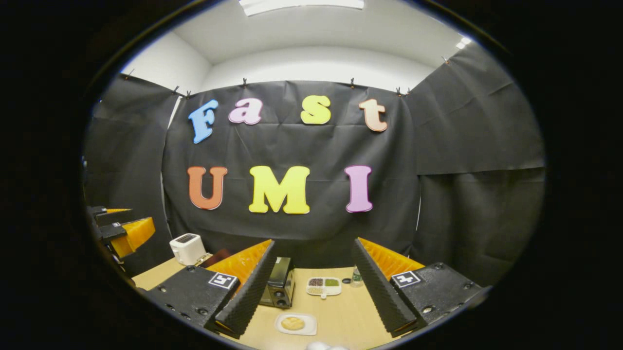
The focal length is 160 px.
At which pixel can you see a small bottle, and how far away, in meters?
[357,277], 0.518 meters

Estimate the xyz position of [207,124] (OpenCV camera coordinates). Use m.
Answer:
(-0.710, -0.411, 0.814)

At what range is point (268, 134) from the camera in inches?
35.03

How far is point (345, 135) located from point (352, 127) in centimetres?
9.0

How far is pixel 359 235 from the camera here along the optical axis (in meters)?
0.833

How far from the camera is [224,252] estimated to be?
57.1 centimetres

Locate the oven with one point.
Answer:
[280,288]

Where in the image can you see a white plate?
(295, 324)

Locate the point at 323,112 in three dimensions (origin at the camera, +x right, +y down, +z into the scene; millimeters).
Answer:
(78, -492, 942)

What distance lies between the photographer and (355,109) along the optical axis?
0.958 meters

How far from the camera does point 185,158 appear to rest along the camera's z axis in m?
0.752

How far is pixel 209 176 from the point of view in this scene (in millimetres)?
785

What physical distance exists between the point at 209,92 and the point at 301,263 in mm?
1548

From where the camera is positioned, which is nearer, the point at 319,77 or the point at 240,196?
the point at 240,196

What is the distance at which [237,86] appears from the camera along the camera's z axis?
0.874m

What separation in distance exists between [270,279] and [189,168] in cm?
87.2

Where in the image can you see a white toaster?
(187, 248)

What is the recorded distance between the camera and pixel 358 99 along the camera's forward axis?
977 mm

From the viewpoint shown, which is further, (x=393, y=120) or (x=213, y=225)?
(x=393, y=120)

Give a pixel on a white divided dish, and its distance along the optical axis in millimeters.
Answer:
[323,286], 557 millimeters

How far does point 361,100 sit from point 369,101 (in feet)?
0.208
